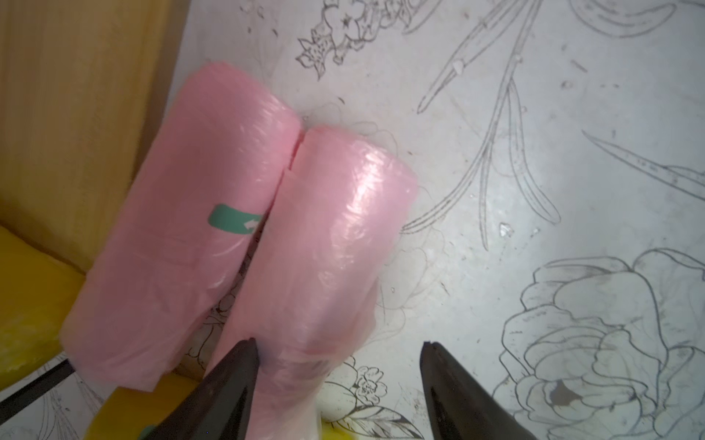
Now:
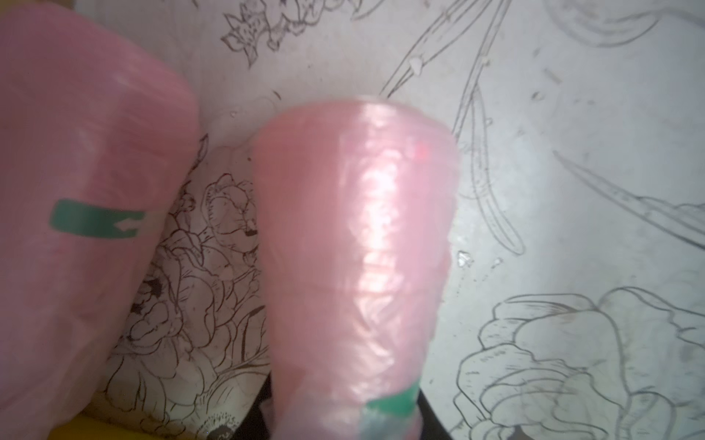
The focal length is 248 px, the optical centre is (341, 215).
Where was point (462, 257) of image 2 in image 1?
[503, 229]
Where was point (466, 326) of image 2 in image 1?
[508, 290]
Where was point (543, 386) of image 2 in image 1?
[583, 342]
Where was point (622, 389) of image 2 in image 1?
[660, 345]
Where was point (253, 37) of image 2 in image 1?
[321, 55]
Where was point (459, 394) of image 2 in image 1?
[504, 352]
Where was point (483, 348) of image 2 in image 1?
[525, 309]
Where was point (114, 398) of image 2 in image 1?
[205, 362]
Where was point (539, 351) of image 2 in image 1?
[577, 310]
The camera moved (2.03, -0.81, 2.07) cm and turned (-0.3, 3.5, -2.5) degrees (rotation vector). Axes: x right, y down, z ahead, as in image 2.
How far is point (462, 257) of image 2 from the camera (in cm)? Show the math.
Match in image 1: (503, 229)
Lens distortion: small
Without the rotation = (503, 229) rotated by (0.3, -3.5, 2.5) degrees = (481, 234)
Disparity in y = 234 - 257 = -23 px
Pixels from centre = 234 - 215 = 19 px
Depth = (focal length * move down - pixels from centre * move ahead) / disparity = (248 * (-0.81) - 19 * 2.07) / (-23) = (-200.88 - 39.33) / (-23) = -240.21 / (-23) = 10.4 cm
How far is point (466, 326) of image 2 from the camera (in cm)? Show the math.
Match in image 1: (508, 290)
Lens distortion: small
Without the rotation = (508, 290) rotated by (0.3, -3.5, 2.5) degrees = (483, 292)
Disparity in y = 292 - 326 = -34 px
Pixels from centre = 292 - 215 = 77 px
Depth = (focal length * move down - pixels from centre * move ahead) / disparity = (248 * (-0.81) - 77 * 2.07) / (-34) = (-200.88 - 159.39) / (-34) = -360.27 / (-34) = 10.6 cm
